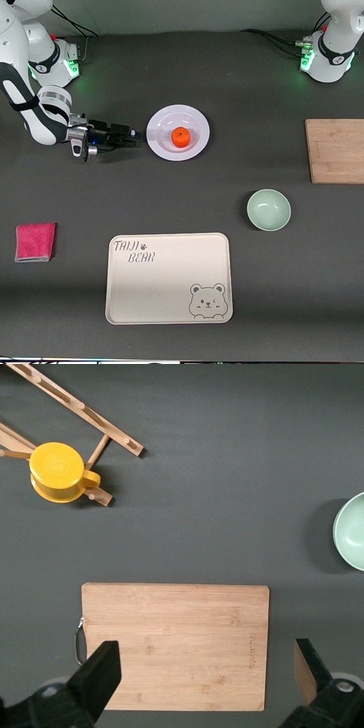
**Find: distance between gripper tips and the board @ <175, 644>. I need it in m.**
approximately 0.402m

